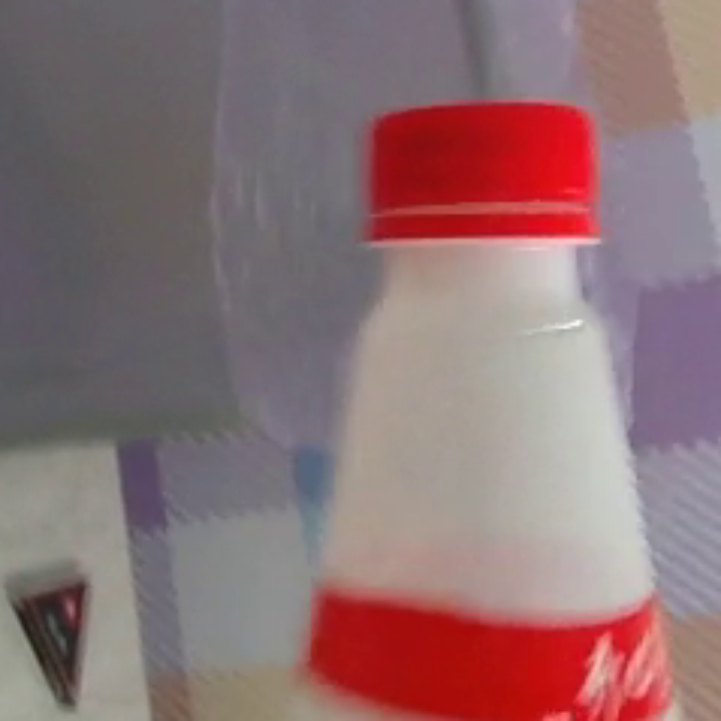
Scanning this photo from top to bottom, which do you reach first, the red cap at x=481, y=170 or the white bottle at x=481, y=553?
the red cap

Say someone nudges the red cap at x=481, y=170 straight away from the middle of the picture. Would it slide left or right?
right

